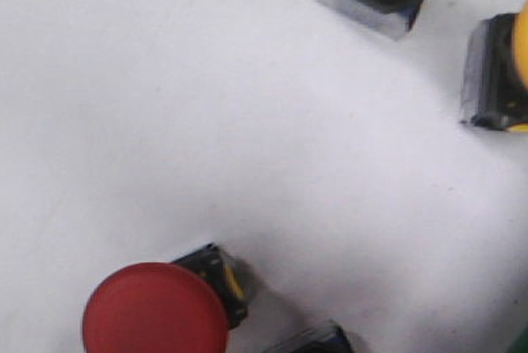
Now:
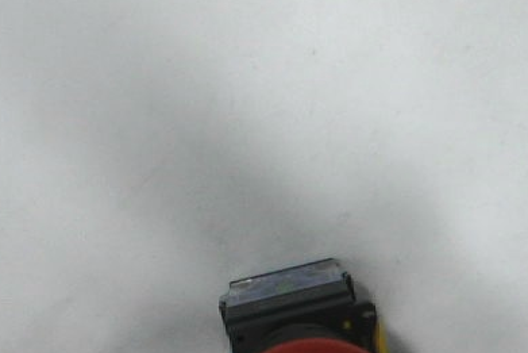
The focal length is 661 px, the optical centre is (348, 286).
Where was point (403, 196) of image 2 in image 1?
[255, 183]
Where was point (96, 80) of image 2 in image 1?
[5, 144]
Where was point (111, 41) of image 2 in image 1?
[11, 114]
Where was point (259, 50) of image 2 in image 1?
[119, 97]
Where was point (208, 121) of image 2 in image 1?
[92, 156]
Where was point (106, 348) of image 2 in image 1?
[50, 346]
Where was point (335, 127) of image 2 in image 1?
[189, 142]
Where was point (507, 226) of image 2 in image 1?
[344, 191]
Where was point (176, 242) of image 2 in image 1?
[87, 253]
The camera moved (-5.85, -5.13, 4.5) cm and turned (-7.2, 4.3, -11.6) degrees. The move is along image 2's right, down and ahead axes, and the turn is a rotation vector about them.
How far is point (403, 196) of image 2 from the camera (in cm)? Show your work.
Match in image 1: (255, 183)
Lens distortion: small
Corrected for the turn = (255, 183) rotated by (7.2, -4.3, 11.6) degrees = (233, 72)
Parallax in x = 233 − 403 = -170 px
Pixels from centre = 233 − 348 = -115 px
Depth = (focal length × move right − pixels from centre × move ahead) ÷ parallax = (661 × (-5.85) − (-115) × 4.5) ÷ (-170) = (-3866.85 − (-517.5)) ÷ (-170) = -3349.35 ÷ (-170) = 19.7 cm
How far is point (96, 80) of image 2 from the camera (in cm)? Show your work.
Match in image 1: (5, 144)
Lens distortion: small
Corrected for the turn = (5, 144) rotated by (7.2, -4.3, 11.6) degrees = (-29, -32)
Parallax in x = -29 − 96 = -125 px
Pixels from centre = -29 − 348 = -377 px
Depth = (focal length × move right − pixels from centre × move ahead) ÷ parallax = (661 × (-5.85) − (-377) × 4.5) ÷ (-125) = (-3866.85 − (-1696.5)) ÷ (-125) = -2170.35 ÷ (-125) = 17.4 cm
